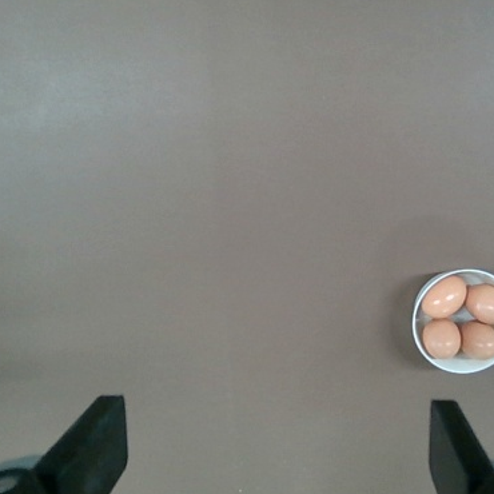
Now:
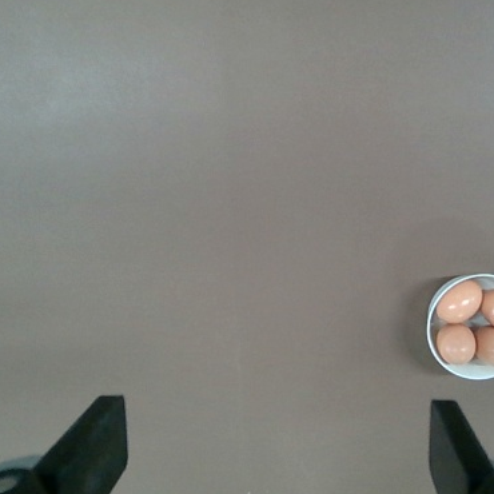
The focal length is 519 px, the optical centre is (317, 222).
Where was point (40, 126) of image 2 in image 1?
[29, 130]
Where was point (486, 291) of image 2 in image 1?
[470, 286]
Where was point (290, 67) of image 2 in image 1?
[274, 69]
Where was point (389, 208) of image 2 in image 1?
[374, 207]
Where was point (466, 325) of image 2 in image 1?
[451, 319]
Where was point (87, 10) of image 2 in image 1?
[74, 15]
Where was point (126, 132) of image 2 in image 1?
[114, 135]
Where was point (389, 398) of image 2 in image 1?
[377, 394]
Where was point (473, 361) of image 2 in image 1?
[458, 355]
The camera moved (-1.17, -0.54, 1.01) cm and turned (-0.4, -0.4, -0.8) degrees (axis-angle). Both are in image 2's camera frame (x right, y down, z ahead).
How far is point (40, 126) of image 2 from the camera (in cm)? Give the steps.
In image 1: (29, 130)
Lens distortion: small
With the camera's turn undone = (29, 130) rotated by (0.4, 0.4, 0.8) degrees = (35, 123)
Parallax in x = 35 - 40 = -5 px, too small to triangulate
Depth ~ 56.4 cm
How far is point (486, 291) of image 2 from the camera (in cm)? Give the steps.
In image 1: (470, 286)
Lens distortion: small
With the camera's turn undone = (470, 286) rotated by (0.4, 0.4, 0.8) degrees = (473, 285)
Parallax in x = 473 - 486 = -13 px
Pixels from centre = 473 - 317 = 156 px
Depth = (focal length * move right - pixels from centre * move ahead) / parallax = (519 * (-1.17) - 156 * 1.01) / (-13) = (-607.23 - 157.56) / (-13) = -764.79 / (-13) = 58.8 cm
